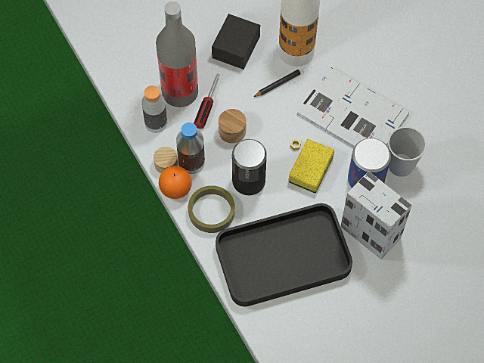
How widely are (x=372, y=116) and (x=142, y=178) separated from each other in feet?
3.22

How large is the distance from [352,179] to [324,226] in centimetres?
10.7

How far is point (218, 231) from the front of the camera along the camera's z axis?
88.08 inches

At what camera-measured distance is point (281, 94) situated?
2372mm

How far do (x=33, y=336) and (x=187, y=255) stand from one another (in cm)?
45.2

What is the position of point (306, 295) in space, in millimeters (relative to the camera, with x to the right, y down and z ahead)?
(123, 216, 2181)

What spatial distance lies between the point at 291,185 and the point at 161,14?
1.598 ft

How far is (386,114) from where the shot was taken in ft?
7.68

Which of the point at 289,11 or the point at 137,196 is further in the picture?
the point at 137,196

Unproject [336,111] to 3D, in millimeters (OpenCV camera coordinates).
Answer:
(194, -143, 2343)

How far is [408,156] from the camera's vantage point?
230.6 centimetres

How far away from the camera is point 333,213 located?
222.5 centimetres

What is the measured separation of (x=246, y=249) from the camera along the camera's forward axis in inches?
87.33

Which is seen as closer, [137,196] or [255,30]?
[255,30]

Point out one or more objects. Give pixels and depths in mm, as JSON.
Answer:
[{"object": "marker", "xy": [277, 83], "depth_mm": 2371}, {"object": "bottle", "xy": [190, 148], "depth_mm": 2201}]

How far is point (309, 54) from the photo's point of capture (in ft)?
7.81

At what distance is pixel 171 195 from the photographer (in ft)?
7.32

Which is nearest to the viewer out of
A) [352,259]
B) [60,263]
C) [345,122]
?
[352,259]
